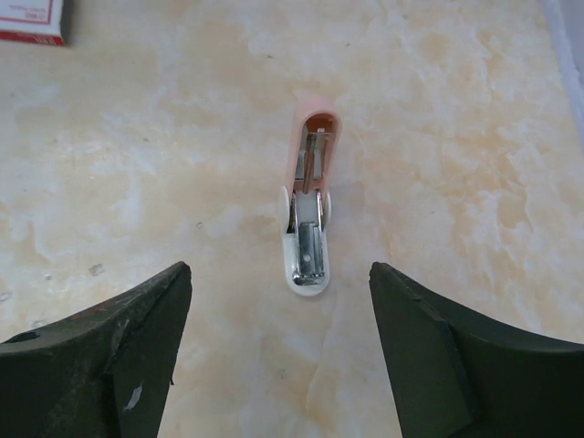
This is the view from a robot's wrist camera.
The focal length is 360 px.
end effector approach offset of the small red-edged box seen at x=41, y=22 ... 148 millimeters
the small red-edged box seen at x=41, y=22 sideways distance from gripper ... 146 millimeters to the left
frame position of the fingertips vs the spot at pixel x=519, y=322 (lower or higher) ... higher
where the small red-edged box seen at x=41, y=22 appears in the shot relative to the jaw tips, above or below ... above
